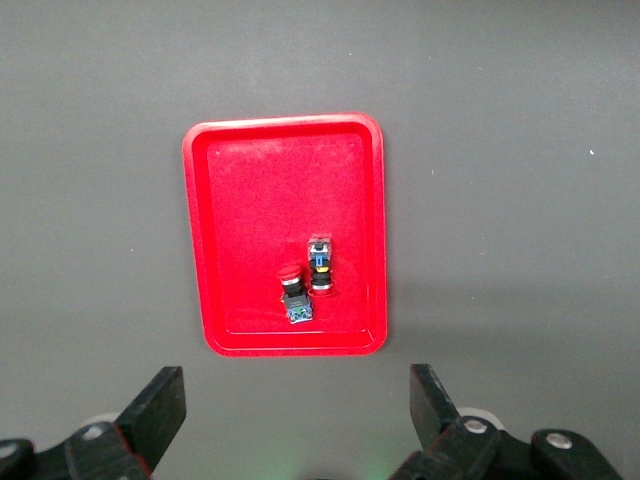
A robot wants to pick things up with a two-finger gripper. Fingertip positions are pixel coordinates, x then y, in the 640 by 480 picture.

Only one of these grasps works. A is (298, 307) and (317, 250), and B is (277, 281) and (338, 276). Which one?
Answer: B

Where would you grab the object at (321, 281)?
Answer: [[277, 281], [339, 277]]

